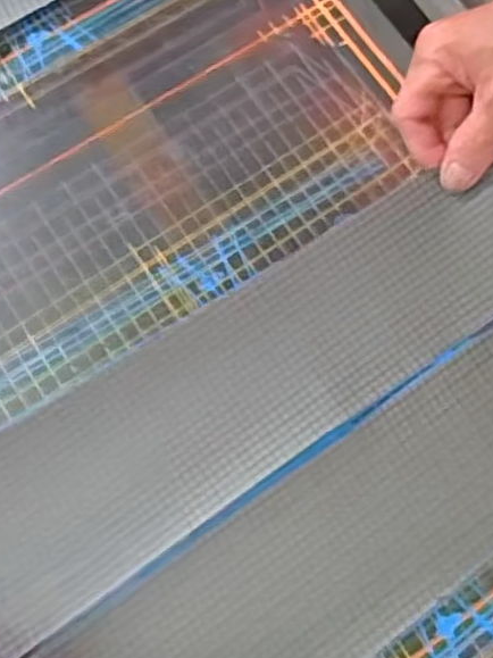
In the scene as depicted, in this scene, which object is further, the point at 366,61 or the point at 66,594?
the point at 366,61

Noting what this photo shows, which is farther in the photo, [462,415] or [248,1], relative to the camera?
[248,1]

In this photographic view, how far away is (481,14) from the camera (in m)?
0.387

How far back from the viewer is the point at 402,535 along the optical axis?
0.411m

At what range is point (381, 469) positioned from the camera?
41.9 centimetres

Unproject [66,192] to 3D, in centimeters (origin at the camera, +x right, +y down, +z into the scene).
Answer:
(-10.2, -7.8, 44.8)

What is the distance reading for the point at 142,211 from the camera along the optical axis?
1.466 ft

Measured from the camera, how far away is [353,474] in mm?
418

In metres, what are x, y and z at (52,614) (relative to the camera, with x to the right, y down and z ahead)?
(-0.093, 0.137, 0.402)

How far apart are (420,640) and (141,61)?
0.353 meters

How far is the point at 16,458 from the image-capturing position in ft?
1.354

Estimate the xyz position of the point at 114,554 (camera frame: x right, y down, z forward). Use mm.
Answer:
(-65, 110, 408)

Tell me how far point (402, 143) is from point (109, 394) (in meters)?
0.218

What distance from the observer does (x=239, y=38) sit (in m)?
0.469

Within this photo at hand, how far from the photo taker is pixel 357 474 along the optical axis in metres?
0.418

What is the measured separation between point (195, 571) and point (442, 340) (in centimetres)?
17.5

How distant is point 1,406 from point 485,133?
11.45 inches

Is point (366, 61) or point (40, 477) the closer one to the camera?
point (40, 477)

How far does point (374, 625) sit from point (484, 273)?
190 mm

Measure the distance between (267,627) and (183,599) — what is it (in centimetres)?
4.3

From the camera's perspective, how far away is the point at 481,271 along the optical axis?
429mm
